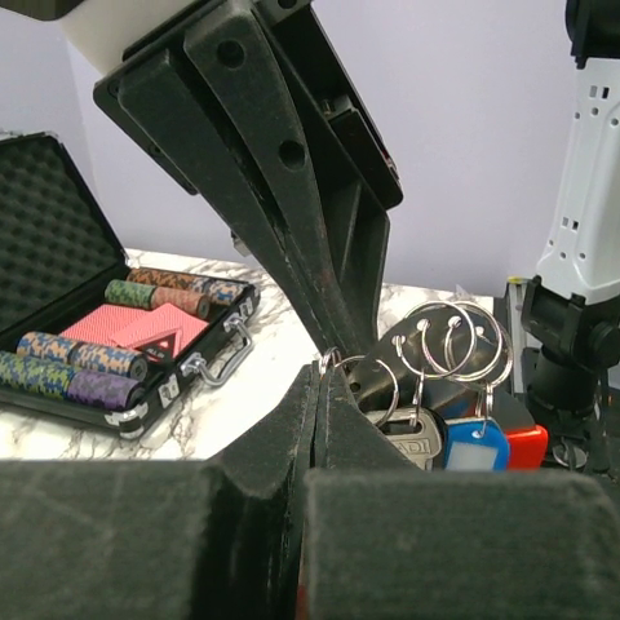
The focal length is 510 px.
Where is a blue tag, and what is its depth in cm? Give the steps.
Position in the image: (477, 442)
Opposite edges: (447, 445), (508, 445)
Size in the image = 508 - 447 = 61 px
Real size ≈ 1.9 cm
Distance = focal length × real size / size in the image = 510 × 1.9 / 61 = 15.9 cm
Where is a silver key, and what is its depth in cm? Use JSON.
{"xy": [420, 446], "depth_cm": 14.9}
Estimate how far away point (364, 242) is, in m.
0.21
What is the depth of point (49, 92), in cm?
78.7
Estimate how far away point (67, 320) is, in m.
0.63
